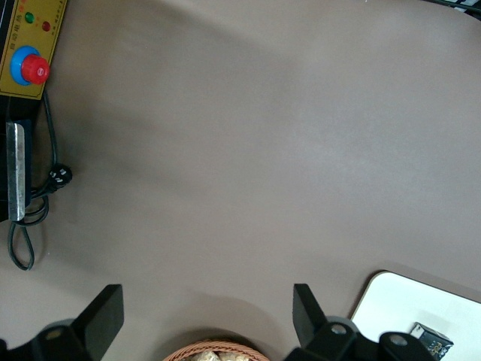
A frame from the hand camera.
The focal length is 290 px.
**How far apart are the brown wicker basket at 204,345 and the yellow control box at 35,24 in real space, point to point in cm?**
I get 59.4 cm.

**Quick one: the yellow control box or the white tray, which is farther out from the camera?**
That's the white tray.

